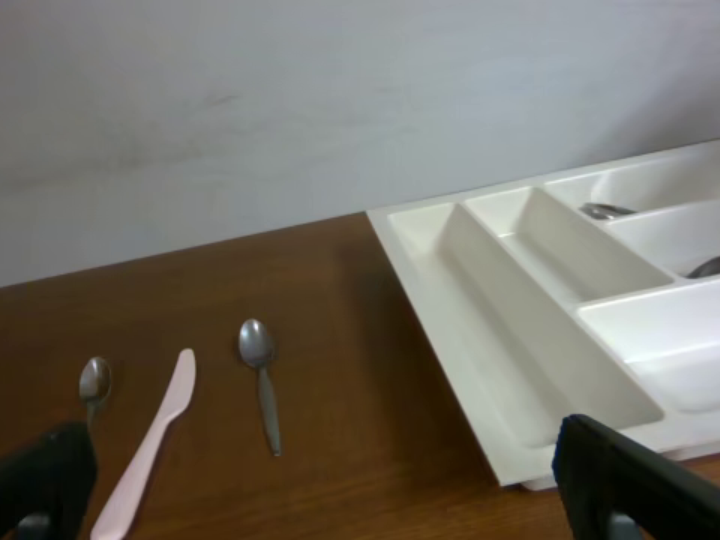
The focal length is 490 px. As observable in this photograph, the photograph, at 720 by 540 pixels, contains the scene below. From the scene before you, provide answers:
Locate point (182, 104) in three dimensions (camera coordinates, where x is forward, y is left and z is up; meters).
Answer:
(0.536, 0.201, 0.187)

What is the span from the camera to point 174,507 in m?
0.281

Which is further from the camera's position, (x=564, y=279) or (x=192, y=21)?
(x=192, y=21)

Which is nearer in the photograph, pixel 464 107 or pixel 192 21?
pixel 192 21

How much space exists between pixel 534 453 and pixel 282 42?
47.7 centimetres

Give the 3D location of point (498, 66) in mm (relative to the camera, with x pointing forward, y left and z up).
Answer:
(583, -162, 239)

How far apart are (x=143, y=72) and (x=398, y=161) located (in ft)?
1.019

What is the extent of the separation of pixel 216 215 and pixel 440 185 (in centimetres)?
28.8

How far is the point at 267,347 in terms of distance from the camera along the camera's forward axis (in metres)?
0.395

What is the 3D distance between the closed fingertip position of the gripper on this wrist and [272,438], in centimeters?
24.2

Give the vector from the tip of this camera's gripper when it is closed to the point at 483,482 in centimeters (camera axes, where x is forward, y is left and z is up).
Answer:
(17.9, -7.5, -8.4)

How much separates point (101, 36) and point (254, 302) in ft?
1.069

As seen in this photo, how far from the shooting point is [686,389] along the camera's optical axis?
0.316 meters

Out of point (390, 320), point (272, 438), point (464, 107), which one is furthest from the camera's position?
point (464, 107)

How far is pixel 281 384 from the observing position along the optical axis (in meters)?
0.362

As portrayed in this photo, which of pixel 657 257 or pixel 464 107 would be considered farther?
pixel 464 107

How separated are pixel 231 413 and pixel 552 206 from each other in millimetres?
349

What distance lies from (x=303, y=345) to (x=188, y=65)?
34.1 centimetres

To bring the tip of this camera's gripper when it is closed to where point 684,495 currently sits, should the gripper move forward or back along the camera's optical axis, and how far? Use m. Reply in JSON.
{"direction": "back", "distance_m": 0.029}

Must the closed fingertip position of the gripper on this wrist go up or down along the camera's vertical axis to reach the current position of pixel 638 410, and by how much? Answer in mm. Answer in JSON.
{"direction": "down", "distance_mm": 40}

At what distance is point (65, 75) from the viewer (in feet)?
1.645

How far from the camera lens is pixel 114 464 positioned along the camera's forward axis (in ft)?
1.030

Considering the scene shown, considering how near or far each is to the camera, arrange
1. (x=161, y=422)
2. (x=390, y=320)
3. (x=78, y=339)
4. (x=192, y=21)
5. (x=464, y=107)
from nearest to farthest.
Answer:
(x=161, y=422), (x=390, y=320), (x=78, y=339), (x=192, y=21), (x=464, y=107)

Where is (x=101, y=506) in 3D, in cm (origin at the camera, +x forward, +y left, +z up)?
(28.6, 15.9, -14.5)

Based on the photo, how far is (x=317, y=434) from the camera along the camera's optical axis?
1.040 feet

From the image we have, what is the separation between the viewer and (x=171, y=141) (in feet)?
1.813

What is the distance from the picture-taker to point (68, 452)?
0.273 ft
